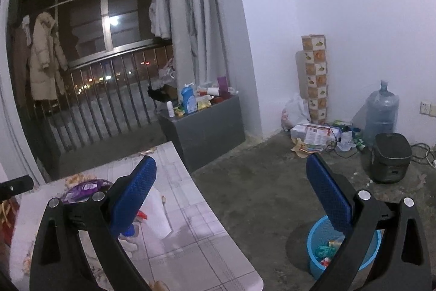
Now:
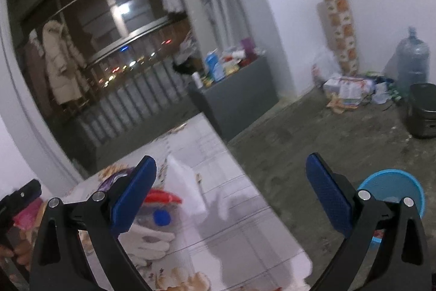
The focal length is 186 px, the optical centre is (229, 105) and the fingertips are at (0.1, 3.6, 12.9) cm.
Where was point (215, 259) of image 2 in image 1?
[174, 271]
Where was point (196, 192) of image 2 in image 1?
[160, 211]
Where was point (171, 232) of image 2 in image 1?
[134, 243]
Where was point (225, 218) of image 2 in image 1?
[185, 237]
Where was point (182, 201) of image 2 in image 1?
[147, 217]
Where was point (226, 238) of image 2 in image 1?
[185, 254]
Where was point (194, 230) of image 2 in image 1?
[156, 244]
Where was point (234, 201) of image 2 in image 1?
[194, 222]
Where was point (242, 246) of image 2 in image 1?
[199, 262]
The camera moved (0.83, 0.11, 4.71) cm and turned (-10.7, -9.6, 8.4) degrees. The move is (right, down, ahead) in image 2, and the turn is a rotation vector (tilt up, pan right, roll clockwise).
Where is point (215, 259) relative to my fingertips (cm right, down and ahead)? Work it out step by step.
Same point in image 1: (174, 271)
Lens distortion: too large to triangulate
Depth ≈ 20.3 cm
Right of the camera ≈ -2.0 cm
Down from the camera ≈ 22.5 cm
From the fingertips = (right, down, depth) − fingertips = (-2.0, 22.5, 20.3) − (0.1, 3.6, 12.9) = (-2.1, 18.9, 7.4) cm
Between the fingers? no
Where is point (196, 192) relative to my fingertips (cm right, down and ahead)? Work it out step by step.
Same point in image 1: (160, 211)
Lens distortion: too large to triangulate
Depth ≈ 30.1 cm
Right of the camera ≈ -5.9 cm
Down from the camera ≈ 15.5 cm
From the fingertips = (right, down, depth) − fingertips = (-5.9, 15.5, 30.1) − (0.1, 3.6, 12.9) = (-6.0, 11.9, 17.2) cm
Between the fingers? no
